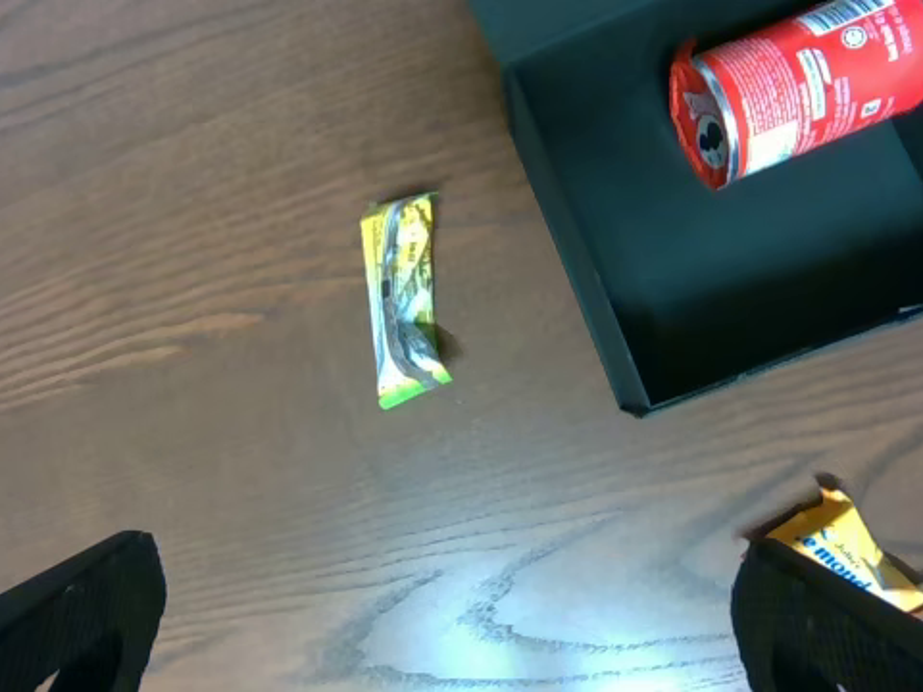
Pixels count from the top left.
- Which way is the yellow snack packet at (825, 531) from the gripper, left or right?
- right
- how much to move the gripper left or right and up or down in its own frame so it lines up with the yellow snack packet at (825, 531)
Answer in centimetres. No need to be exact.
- 20 cm to the right / 15 cm down
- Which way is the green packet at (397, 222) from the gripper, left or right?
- left
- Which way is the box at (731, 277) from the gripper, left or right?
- right
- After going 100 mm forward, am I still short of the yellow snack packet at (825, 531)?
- yes
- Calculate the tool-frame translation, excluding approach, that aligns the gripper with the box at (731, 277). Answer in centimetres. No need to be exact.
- 16 cm to the right / 5 cm down
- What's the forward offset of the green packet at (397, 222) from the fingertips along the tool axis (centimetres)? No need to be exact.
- 28 cm
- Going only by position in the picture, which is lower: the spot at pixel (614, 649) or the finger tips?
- the spot at pixel (614, 649)
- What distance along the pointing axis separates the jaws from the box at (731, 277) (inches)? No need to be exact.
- 10 in
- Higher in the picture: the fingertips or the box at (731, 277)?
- the box at (731, 277)
